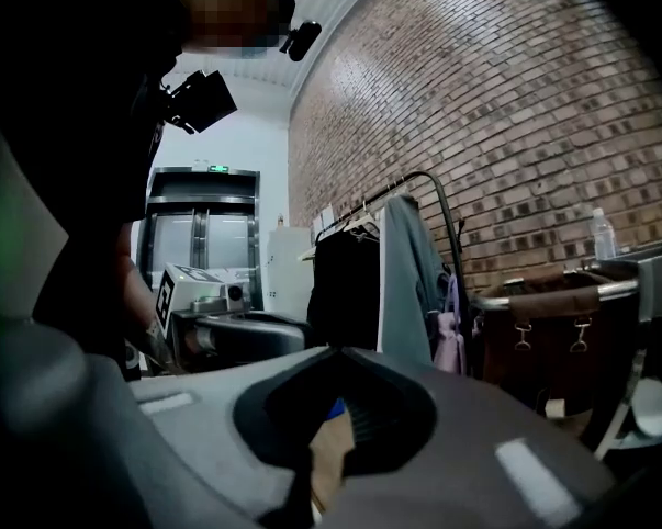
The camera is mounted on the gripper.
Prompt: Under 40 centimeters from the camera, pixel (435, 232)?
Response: No.

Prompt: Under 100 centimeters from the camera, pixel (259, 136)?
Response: No.

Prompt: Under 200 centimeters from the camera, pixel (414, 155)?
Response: Yes.

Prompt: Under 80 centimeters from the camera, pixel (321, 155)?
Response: No.

